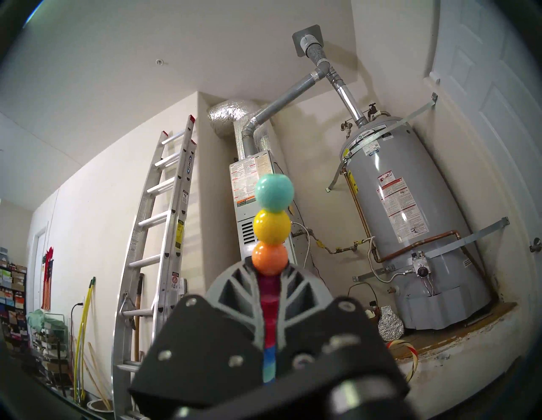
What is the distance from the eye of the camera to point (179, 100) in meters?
2.275

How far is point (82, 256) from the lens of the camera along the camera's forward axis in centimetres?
196.0

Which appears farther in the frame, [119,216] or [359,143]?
[119,216]

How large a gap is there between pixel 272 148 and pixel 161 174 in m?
1.048

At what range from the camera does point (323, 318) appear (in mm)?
73

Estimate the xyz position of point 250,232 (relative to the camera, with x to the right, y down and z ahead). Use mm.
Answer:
(-114, 180, 1382)

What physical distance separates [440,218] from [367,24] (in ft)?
5.767

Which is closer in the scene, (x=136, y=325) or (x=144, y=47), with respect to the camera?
(x=136, y=325)

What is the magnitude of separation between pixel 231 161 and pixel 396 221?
6.119 ft

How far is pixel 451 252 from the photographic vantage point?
998mm

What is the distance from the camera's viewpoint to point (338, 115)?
2.356m

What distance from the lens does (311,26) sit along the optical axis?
1.763 metres

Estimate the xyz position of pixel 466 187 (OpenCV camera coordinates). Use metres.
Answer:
(1.246, -0.115, 1.094)

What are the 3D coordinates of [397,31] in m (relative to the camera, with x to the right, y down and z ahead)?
(0.922, -1.243, 1.179)

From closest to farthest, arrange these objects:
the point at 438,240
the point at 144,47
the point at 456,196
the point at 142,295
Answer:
the point at 438,240 → the point at 456,196 → the point at 142,295 → the point at 144,47

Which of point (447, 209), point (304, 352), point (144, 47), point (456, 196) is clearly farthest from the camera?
point (144, 47)

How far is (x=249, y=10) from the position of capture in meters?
1.566

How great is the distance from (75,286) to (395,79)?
3744 mm

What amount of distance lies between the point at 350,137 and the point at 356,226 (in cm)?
78.3

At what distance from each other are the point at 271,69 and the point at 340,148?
3.762ft

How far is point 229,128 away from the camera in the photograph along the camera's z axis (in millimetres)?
2311

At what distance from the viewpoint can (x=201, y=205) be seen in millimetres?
1604

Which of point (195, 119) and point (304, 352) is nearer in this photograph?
point (304, 352)
